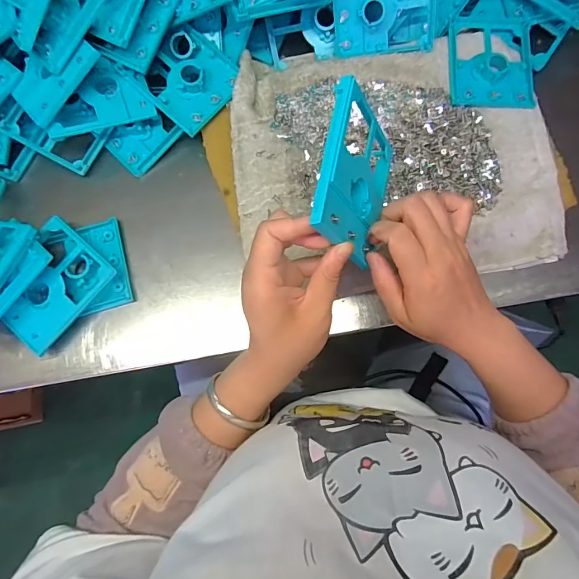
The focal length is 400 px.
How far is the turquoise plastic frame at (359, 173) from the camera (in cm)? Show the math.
Endpoints: (358, 84), (328, 241)
True span: about 12.2 cm
Span in pixels = sqrt((358 - 328)^2 + (241 - 84)^2) = 160 px
Distance from the camera = focal length * true span / span in pixels = 400 * 12.2 / 160 = 30.5 cm
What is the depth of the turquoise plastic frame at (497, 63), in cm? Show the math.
Endpoints: (492, 19), (492, 108)
True span: about 10.6 cm
Span in pixels = 108 - 19 = 89 px
Distance from the camera = focal length * true span / span in pixels = 400 * 10.6 / 89 = 47.6 cm
